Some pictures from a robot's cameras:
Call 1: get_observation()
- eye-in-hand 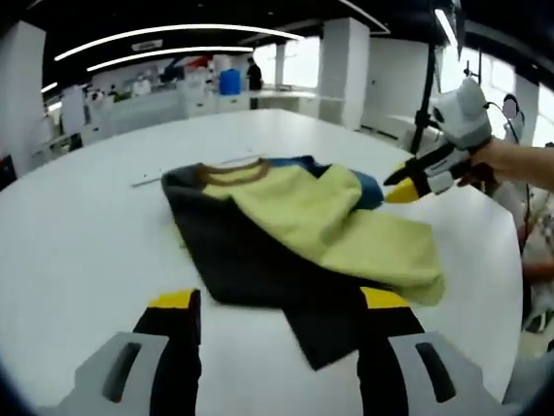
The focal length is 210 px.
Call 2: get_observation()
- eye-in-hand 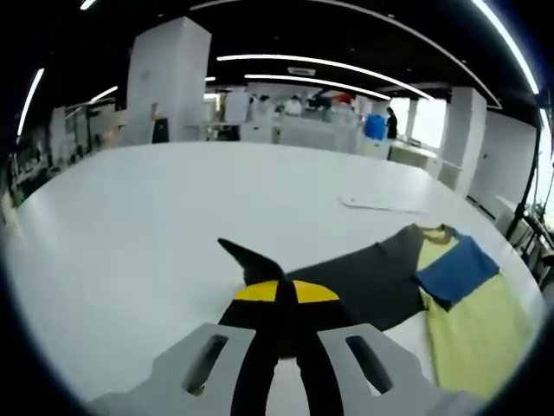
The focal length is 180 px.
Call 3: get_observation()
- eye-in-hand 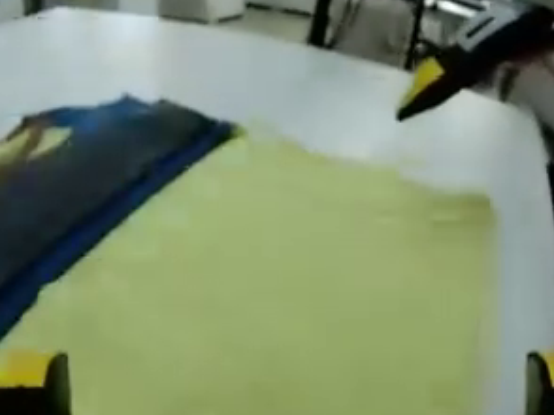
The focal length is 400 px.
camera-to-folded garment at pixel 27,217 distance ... 0.8 feet
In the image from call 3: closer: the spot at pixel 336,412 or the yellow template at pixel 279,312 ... the spot at pixel 336,412
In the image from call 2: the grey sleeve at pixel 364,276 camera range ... 0.7 feet
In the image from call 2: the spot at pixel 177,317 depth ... 0.5 feet
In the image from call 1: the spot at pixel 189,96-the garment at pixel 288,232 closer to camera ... the garment at pixel 288,232
